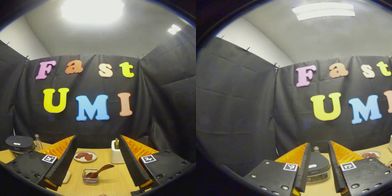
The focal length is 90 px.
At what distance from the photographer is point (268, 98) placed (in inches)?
46.91

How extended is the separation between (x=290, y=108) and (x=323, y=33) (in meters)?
2.413

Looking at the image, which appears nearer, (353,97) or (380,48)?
(353,97)

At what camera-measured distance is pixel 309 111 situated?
38.48 inches

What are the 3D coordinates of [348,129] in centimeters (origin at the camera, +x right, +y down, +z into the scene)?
(53.0, 38.0, 70.5)

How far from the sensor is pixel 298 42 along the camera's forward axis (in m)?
2.339

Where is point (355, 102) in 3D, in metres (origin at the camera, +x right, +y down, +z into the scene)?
(0.637, 0.052, 0.744)

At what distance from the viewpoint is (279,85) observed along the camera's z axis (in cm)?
131.6

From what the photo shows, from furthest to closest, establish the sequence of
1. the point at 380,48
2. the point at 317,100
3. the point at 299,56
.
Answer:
the point at 299,56 → the point at 380,48 → the point at 317,100

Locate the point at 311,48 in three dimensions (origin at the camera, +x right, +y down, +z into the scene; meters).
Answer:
(0.456, -1.847, 2.431)

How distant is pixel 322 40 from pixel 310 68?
68.67 inches

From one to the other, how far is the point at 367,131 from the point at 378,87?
59.4 cm

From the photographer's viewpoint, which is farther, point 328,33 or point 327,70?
point 328,33

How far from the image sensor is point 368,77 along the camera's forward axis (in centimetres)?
72.9

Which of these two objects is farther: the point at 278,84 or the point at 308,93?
the point at 278,84

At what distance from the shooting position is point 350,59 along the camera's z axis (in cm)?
91.4

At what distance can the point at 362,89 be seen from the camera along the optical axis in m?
0.735

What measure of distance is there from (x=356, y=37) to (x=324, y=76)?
1.948 m

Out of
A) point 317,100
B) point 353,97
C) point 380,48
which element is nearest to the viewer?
point 353,97

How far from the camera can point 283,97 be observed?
48.02 inches

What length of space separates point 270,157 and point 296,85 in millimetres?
1142

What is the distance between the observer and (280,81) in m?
1.340

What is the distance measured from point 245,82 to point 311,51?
251.1 centimetres
